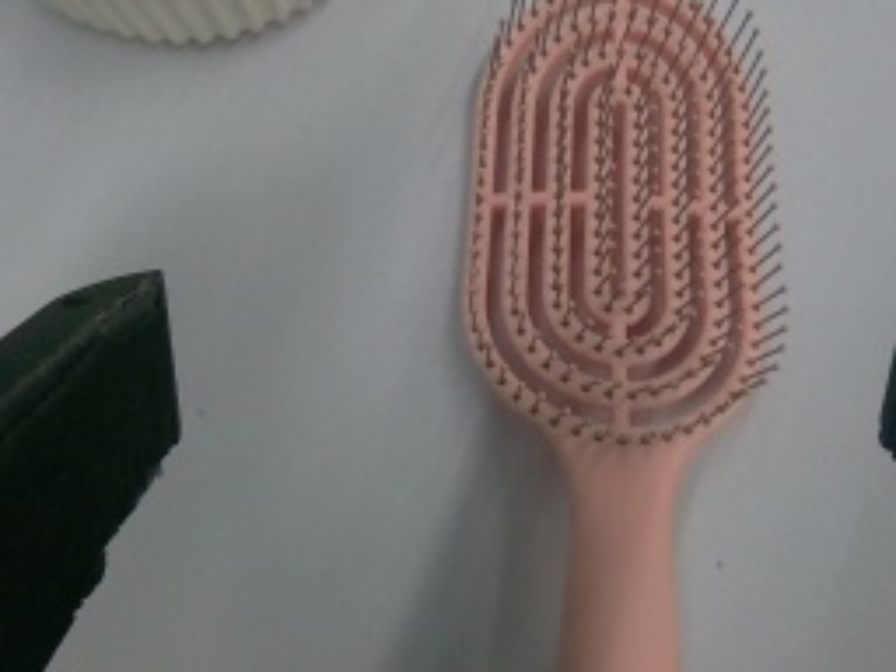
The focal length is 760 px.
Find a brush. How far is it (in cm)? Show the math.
Location: (621, 253)
Edges: (463, 302), (785, 302)
Size in pixels = 785 - 463 = 322 px
Physical size ~ 8.0 cm
Depth = focal length * physical size / size in pixels = 760 * 8.0 / 322 = 18.9 cm
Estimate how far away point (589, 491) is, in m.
0.155
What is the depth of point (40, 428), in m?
0.064
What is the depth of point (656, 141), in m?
0.191
